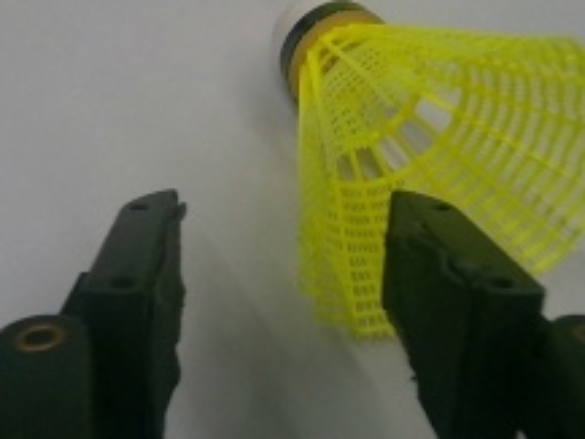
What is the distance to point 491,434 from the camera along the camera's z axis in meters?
0.08

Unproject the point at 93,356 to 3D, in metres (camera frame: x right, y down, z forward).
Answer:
(-0.023, 0.016, 0.067)

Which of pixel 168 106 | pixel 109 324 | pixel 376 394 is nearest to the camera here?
pixel 109 324

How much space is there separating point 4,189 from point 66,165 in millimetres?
15

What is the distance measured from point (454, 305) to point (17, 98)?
0.12 meters

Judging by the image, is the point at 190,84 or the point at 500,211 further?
the point at 190,84

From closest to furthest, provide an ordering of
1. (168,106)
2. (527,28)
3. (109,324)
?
(109,324) < (168,106) < (527,28)

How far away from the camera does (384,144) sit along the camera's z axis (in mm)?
134

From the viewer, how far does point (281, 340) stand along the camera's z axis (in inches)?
4.79

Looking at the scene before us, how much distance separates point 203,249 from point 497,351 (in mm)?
72

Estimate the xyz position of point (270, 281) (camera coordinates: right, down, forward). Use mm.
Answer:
(-5, 13, 128)

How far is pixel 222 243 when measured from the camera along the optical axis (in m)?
0.13

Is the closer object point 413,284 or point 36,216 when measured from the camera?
point 413,284

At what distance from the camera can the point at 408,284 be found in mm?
88

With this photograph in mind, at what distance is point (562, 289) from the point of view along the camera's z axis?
138 millimetres

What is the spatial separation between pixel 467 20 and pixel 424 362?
0.433ft

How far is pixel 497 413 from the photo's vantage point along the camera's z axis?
7.5cm

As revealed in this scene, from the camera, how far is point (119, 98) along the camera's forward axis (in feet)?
0.48

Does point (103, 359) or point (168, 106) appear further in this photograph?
point (168, 106)

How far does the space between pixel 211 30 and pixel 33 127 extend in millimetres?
58

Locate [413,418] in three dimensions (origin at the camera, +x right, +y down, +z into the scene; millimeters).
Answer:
(23, 39, 117)

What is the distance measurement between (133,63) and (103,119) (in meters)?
0.02

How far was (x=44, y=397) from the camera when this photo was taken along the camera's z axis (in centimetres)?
5.5
